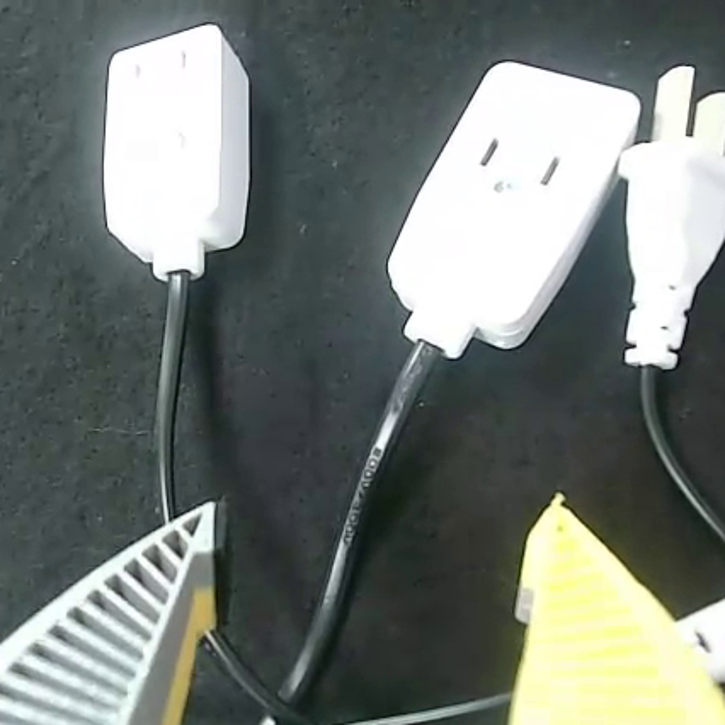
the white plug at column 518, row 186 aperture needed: 3cm
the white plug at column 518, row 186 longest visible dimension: 6cm
